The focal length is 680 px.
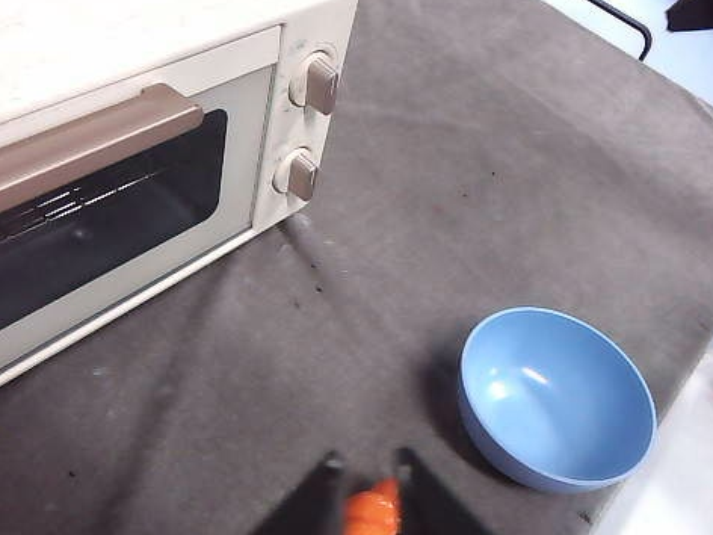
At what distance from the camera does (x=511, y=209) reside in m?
0.657

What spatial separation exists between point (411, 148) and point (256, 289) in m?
0.248

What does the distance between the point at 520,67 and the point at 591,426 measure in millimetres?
504

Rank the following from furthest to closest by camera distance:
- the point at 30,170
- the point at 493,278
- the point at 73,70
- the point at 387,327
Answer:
the point at 493,278
the point at 387,327
the point at 73,70
the point at 30,170

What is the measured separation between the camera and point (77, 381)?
17.14 inches

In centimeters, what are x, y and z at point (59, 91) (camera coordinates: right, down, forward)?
(-12.7, -7.5, 30.3)

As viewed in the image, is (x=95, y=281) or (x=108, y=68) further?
(x=95, y=281)

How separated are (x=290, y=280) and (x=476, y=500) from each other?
0.213 metres

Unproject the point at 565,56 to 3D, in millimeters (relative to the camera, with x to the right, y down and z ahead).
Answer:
(265, -267, 884)

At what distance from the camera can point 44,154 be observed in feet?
0.963

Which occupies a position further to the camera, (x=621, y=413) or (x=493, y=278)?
(x=493, y=278)

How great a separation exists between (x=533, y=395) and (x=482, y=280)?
0.382ft

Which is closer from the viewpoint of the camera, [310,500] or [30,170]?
[310,500]

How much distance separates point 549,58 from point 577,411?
531mm

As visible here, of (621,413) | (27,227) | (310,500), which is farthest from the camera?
(621,413)

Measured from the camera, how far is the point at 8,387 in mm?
422

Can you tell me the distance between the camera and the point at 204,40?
0.353 m

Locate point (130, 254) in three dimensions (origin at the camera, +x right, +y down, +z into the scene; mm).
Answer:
(-138, -8, 424)

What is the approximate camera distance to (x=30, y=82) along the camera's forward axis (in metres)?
0.301

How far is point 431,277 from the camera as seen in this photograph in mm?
572

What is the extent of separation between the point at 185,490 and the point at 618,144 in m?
0.608

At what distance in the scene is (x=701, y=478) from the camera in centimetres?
49.7

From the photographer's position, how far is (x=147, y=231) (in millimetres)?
423
